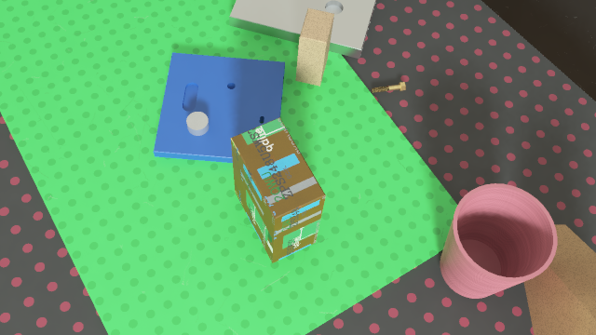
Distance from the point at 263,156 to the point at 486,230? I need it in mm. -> 200
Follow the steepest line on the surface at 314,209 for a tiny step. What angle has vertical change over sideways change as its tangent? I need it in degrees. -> 90
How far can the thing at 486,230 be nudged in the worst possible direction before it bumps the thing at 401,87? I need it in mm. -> 152
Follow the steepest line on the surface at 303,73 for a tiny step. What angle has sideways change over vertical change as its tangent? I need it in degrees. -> 0
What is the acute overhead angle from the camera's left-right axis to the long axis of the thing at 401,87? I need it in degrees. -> 11
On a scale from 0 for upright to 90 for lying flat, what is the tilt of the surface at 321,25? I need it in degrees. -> 90
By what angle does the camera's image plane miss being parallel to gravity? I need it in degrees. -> 63
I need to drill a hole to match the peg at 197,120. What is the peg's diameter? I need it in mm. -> 19
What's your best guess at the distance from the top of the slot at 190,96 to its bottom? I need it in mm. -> 4
